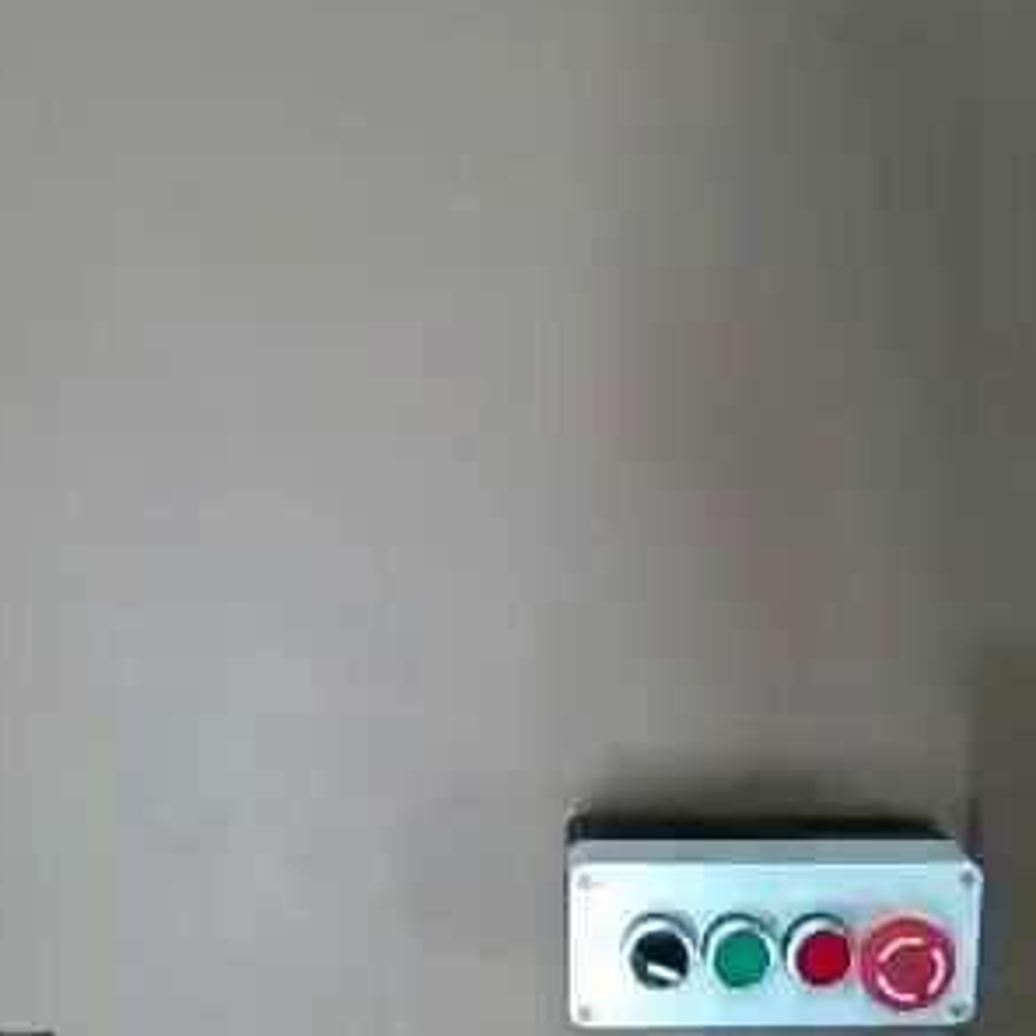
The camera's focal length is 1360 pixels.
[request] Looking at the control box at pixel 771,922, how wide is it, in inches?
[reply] 3.2
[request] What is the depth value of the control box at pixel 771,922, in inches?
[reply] 22.0
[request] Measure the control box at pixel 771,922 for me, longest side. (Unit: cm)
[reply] 16.9
